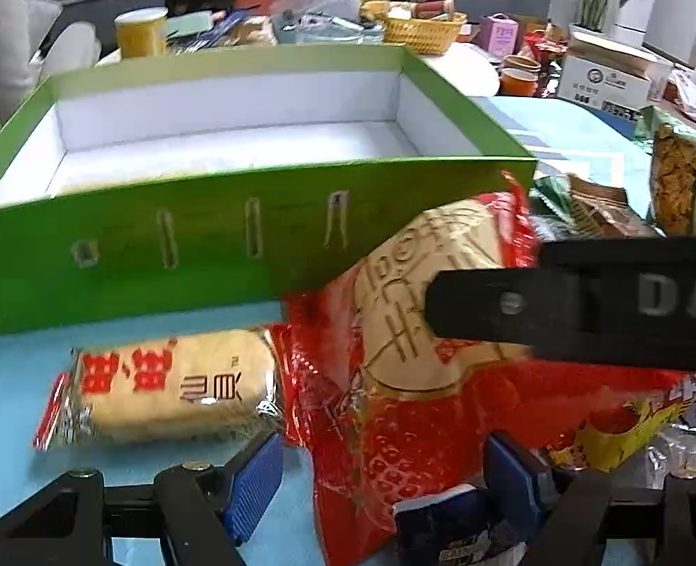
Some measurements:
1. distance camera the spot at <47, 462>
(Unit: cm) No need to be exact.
17 centimetres
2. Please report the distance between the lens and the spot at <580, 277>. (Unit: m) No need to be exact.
0.07 metres
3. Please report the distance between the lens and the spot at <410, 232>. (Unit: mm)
178 millimetres
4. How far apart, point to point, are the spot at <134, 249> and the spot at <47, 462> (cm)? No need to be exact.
9 centimetres
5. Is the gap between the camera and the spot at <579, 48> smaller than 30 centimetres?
Nope
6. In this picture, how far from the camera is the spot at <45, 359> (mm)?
206 millimetres
